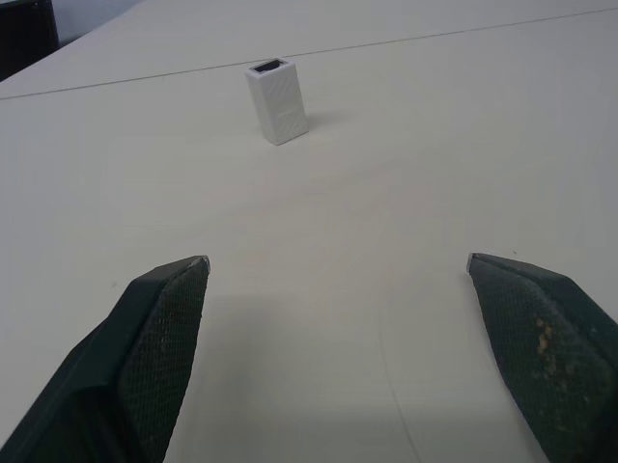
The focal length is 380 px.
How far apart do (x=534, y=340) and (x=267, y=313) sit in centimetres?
6.5

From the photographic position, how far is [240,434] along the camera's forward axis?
0.274 feet

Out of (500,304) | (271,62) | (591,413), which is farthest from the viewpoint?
(271,62)

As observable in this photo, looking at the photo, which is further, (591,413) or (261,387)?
(261,387)

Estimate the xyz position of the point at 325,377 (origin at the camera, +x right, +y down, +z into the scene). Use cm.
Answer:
(0.4, 3.6, 9.4)

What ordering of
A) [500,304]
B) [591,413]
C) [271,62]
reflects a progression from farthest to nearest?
1. [271,62]
2. [500,304]
3. [591,413]

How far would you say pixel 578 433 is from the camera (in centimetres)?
6.1

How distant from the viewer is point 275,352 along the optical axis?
0.099 meters

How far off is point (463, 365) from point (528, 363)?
0.021 meters

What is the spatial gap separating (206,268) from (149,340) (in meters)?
0.032

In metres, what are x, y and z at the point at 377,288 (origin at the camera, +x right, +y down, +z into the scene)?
(0.020, 0.016, 0.110)

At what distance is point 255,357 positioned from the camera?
0.320 ft

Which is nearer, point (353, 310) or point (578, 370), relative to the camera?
point (578, 370)

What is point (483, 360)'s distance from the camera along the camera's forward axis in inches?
3.64

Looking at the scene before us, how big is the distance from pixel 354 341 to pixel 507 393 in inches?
1.46

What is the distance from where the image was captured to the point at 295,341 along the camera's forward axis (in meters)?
0.101

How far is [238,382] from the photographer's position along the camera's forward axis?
92 mm

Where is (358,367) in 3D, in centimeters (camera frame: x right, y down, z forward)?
(1.2, 3.4, 9.5)

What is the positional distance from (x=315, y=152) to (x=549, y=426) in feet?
0.436

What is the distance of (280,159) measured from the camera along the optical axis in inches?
6.86

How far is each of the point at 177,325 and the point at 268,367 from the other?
0.029 m

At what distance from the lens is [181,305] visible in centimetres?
8.1

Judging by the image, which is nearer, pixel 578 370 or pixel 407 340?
pixel 578 370
